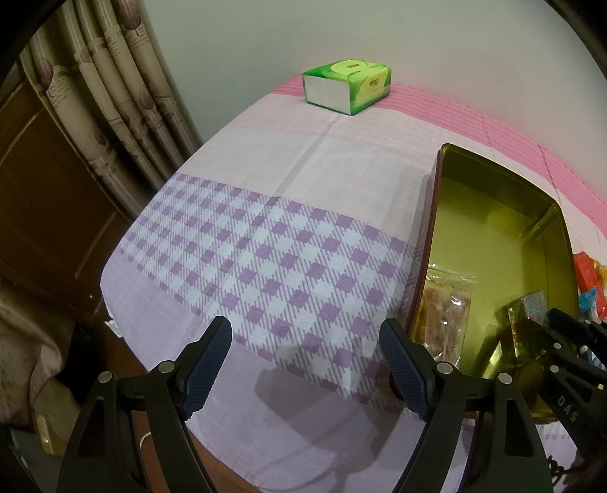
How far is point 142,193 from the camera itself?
810mm

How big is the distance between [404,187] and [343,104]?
0.188 metres

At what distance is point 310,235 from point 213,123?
33.92 inches

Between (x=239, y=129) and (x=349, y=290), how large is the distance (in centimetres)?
32.9

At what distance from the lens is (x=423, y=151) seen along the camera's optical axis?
0.912ft

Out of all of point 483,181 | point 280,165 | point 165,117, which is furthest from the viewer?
point 165,117

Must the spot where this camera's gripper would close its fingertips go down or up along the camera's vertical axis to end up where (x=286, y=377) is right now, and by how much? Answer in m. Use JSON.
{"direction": "down", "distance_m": 0.065}

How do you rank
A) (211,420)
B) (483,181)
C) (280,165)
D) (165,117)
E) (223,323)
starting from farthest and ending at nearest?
(165,117) → (280,165) → (483,181) → (211,420) → (223,323)

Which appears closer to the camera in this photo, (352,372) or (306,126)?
(352,372)

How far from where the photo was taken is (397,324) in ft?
0.333

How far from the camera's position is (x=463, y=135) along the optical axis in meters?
0.294

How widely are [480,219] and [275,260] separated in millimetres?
244

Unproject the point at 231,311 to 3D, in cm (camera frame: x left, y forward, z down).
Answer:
(6.9, 20.9, 5.1)

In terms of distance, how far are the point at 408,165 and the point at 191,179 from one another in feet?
1.012

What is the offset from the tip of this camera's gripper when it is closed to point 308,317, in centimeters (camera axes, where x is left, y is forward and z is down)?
(-0.4, 6.7, 1.7)

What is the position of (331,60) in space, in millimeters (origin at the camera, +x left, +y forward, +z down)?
(-65, 406, -474)

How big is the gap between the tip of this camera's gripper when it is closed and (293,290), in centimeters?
8.0

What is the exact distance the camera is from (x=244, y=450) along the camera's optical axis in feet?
0.488

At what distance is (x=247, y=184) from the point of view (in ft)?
0.922

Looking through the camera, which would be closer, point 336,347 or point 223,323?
point 223,323

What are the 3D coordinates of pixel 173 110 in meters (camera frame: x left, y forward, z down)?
(0.537, 0.706, -0.606)

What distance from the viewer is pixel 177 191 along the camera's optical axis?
29.9 centimetres

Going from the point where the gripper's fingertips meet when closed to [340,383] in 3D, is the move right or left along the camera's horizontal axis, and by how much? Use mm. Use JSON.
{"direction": "right", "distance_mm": 30}

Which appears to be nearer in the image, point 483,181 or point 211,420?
point 211,420

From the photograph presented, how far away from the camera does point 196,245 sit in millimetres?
250

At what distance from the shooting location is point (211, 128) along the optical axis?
32.60 inches

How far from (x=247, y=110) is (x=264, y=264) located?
346 millimetres
